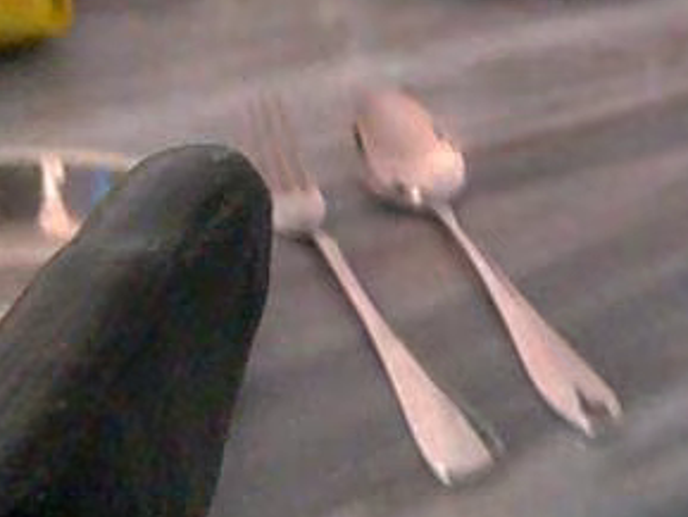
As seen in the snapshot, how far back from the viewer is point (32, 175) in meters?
0.33

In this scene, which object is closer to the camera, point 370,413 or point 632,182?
point 370,413

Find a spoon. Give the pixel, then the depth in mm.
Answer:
[515, 315], 292 mm

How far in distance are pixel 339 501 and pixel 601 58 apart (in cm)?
32.0

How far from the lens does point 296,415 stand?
26.8 centimetres

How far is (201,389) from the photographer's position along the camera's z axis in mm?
88

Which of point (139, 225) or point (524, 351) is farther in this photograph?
point (524, 351)

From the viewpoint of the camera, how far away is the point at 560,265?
1.043 ft

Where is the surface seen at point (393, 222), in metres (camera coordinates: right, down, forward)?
(0.018, -0.013, 0.346)

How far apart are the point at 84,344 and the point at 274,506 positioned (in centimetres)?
17.9

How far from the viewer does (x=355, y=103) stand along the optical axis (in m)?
0.44

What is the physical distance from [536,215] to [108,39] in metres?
0.29

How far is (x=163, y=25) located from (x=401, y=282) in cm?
30.2

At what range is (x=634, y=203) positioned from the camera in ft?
1.15

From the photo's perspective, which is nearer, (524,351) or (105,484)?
(105,484)

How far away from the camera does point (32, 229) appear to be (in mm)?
323

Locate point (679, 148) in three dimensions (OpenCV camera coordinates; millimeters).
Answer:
(140, -45, 387)

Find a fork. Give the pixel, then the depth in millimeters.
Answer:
(360, 308), 301 millimeters

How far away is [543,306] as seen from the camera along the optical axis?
299 millimetres
